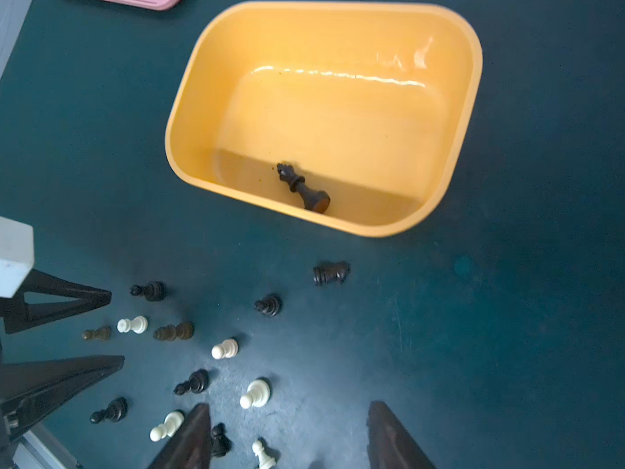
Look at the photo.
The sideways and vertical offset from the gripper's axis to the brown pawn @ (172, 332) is 10.6 cm to the left and 10.7 cm down.
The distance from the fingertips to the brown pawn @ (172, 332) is 22.4 cm.
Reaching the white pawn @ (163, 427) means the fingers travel 11.2 cm to the left, 17.8 cm down and 12.3 cm forward.
